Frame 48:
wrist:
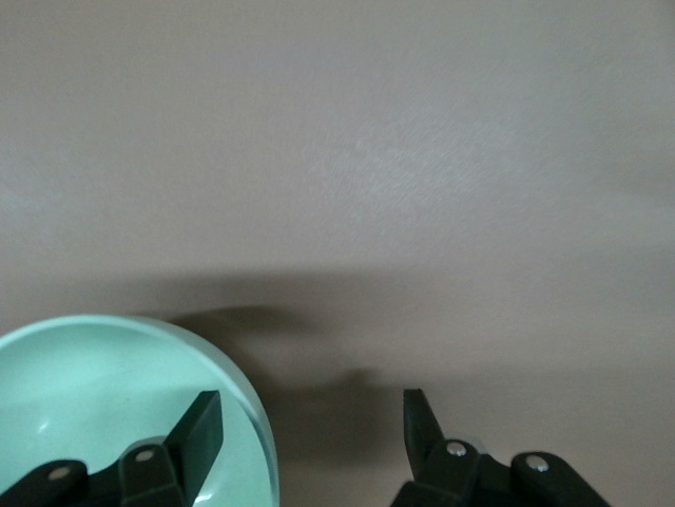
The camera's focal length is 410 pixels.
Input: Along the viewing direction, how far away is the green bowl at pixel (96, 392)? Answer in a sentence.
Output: In camera coordinates, the green bowl at pixel (96, 392) has a depth of 0.192 metres.
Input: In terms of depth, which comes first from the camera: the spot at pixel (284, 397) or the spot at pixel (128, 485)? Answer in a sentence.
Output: Out of the spot at pixel (284, 397) and the spot at pixel (128, 485), closest to the camera is the spot at pixel (128, 485).
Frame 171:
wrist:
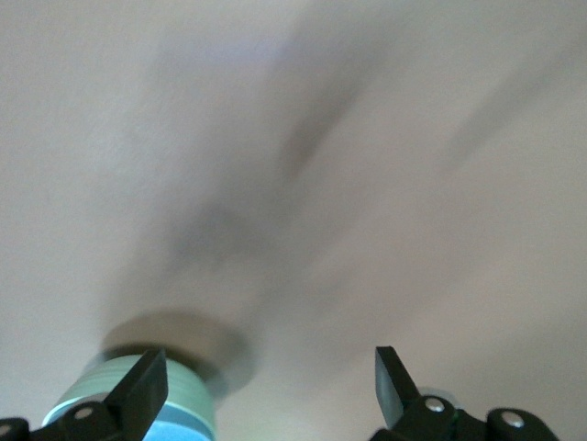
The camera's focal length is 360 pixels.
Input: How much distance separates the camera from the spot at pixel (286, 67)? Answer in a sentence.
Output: The camera depth at the spot at pixel (286, 67) is 0.181 metres.
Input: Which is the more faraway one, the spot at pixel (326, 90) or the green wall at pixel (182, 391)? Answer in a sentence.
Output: Looking at the spot at pixel (326, 90) and the green wall at pixel (182, 391), the one further back is the green wall at pixel (182, 391).
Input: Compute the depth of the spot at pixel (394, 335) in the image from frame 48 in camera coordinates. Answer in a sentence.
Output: The estimated depth of the spot at pixel (394, 335) in the image from frame 48 from the camera is 0.192 metres.
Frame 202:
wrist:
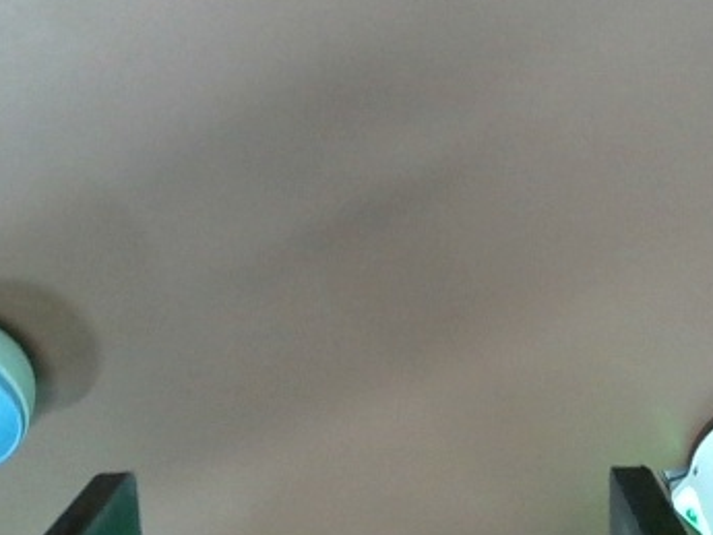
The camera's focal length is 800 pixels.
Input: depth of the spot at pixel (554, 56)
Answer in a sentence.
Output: The depth of the spot at pixel (554, 56) is 0.495 metres.
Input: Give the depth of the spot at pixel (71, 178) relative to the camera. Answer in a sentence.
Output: The camera depth at the spot at pixel (71, 178) is 0.592 metres.
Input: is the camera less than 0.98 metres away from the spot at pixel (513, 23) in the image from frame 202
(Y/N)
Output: Y
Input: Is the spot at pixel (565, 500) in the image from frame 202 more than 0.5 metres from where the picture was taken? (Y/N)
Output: Y
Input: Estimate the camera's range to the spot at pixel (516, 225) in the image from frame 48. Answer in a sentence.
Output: The spot at pixel (516, 225) in the image from frame 48 has a depth from the camera of 0.189 metres.
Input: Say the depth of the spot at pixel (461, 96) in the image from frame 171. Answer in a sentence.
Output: Relative to the camera, the spot at pixel (461, 96) in the image from frame 171 sits at a depth of 0.191 metres.
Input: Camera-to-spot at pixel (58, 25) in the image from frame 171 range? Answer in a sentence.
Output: From where the picture was taken, the spot at pixel (58, 25) in the image from frame 171 is about 0.167 metres away.
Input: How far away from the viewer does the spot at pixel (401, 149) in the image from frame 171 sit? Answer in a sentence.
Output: The estimated depth of the spot at pixel (401, 149) in the image from frame 171 from the camera is 0.208 metres.
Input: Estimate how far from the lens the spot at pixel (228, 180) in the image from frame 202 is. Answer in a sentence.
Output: Relative to the camera, the spot at pixel (228, 180) in the image from frame 202 sits at a depth of 0.577 metres.
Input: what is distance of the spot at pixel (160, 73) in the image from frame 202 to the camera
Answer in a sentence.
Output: The distance between the lens and the spot at pixel (160, 73) in the image from frame 202 is 0.537 metres.
